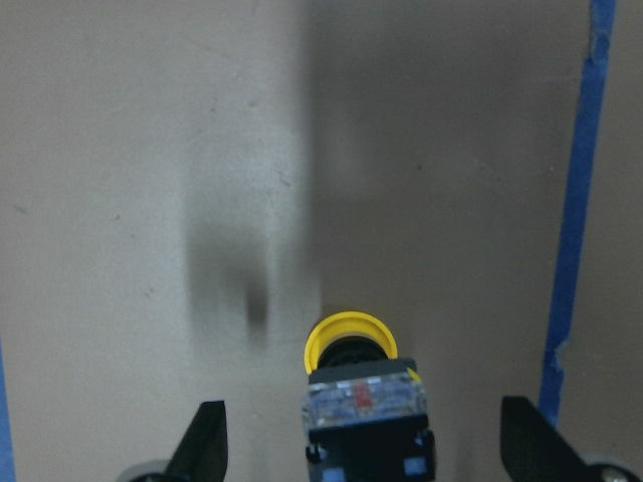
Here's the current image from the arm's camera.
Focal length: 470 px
In the picture from the camera on the wrist, what's the up/down difference between the yellow button at (x=358, y=386) and the gripper's direction line? (Unit: cm) Answer in JSON. Use signs: + is down. -> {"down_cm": -1.8}
